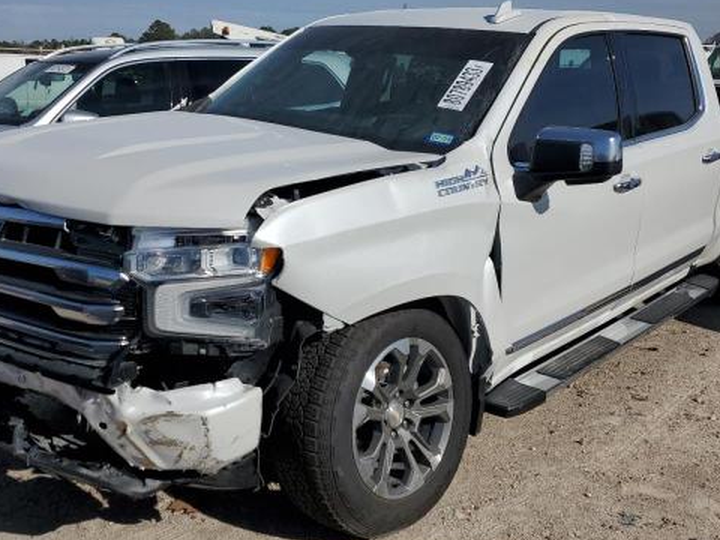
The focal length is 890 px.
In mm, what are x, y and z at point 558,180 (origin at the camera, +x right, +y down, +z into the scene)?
(822, -369, 3695)

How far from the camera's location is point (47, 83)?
23.0 ft

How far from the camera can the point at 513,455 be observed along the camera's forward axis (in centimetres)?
413

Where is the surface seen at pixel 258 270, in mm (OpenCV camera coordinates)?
(-315, 2, 2772)

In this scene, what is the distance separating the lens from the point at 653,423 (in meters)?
4.51

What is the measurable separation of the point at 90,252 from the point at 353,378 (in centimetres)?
95

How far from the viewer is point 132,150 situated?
10.6 ft

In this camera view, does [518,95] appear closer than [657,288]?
Yes

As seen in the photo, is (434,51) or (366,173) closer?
(366,173)

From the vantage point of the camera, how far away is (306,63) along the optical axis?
4.50 m

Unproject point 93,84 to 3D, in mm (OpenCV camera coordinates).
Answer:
(-2041, -1420, 6811)

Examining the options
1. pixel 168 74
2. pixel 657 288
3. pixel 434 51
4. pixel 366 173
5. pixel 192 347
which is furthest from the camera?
pixel 168 74

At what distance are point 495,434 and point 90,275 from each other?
7.62 feet

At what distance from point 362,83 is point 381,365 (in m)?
1.52

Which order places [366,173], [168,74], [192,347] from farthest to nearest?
1. [168,74]
2. [366,173]
3. [192,347]

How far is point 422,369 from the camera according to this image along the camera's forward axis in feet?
11.2

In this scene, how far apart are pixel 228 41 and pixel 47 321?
20.1ft

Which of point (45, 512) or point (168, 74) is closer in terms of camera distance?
point (45, 512)

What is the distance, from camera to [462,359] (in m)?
3.48

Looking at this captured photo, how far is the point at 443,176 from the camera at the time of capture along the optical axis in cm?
334

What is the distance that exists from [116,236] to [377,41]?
205 centimetres

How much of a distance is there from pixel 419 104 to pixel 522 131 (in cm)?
46

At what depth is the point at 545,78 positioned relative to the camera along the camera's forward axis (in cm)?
397
